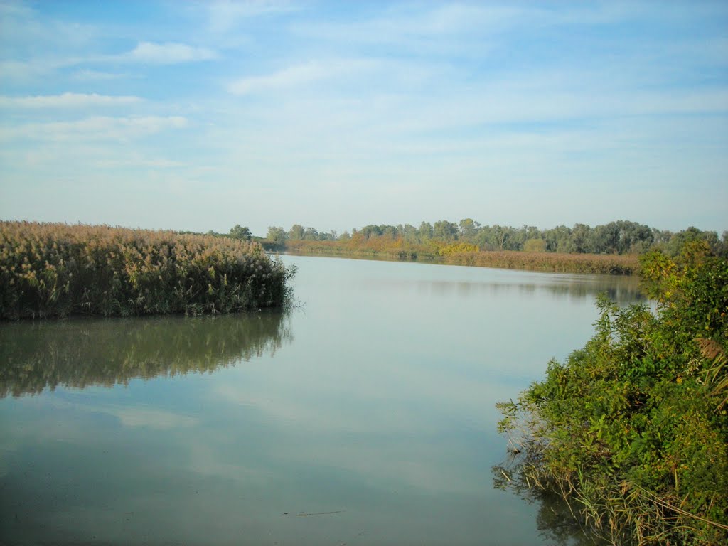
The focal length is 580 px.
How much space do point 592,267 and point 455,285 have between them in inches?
776

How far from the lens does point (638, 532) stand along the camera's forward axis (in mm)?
3455

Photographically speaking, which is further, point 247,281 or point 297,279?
point 297,279

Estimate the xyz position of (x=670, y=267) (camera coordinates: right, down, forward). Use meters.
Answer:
(2.45, -0.04, 4.68)

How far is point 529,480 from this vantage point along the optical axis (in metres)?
4.42

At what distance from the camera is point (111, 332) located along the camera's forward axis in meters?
9.15

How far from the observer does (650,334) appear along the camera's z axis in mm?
4062

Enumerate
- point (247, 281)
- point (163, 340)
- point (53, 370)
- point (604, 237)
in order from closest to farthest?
1. point (53, 370)
2. point (163, 340)
3. point (247, 281)
4. point (604, 237)

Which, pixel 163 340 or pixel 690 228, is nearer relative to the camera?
pixel 163 340

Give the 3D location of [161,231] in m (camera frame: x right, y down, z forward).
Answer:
(-4.71, -0.97, 13.55)

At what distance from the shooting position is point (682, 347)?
3.72 metres

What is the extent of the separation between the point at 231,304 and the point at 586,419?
916 centimetres

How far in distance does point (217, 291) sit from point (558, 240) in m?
62.8

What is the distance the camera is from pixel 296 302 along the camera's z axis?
562 inches

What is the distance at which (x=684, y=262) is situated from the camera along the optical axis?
210 inches

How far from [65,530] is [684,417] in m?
3.52

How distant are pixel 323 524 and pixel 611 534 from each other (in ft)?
5.93

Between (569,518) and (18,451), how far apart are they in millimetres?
3982

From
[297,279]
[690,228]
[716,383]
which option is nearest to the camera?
[716,383]

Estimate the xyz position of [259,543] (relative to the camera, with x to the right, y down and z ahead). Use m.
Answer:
(-0.60, 1.55, 3.35)

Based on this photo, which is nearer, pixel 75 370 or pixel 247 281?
pixel 75 370

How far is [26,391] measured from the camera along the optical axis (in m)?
5.88

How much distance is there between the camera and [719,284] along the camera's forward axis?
131 inches
